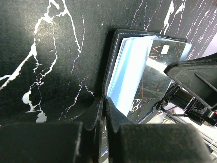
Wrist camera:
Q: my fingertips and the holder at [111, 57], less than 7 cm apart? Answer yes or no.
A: Yes.
